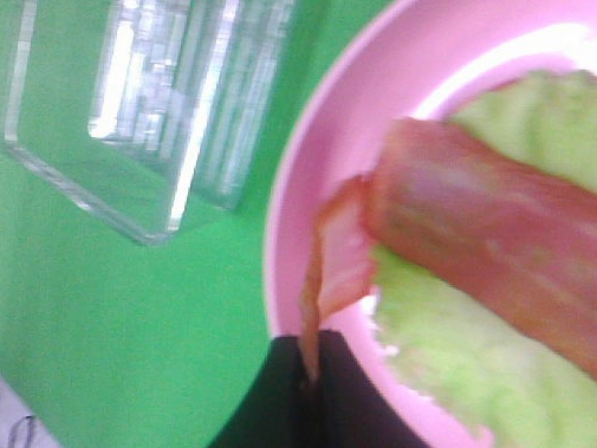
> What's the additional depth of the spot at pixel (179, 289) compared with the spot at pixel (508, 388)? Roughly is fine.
about 125 mm
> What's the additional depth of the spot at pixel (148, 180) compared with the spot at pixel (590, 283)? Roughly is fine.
about 145 mm
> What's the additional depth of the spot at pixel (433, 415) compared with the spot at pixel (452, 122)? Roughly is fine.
about 32 mm
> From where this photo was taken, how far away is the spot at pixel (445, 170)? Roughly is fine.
about 188 mm
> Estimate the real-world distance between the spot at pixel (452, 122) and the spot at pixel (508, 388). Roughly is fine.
about 86 mm
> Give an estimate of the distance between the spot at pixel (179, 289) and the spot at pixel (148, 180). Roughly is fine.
about 59 mm
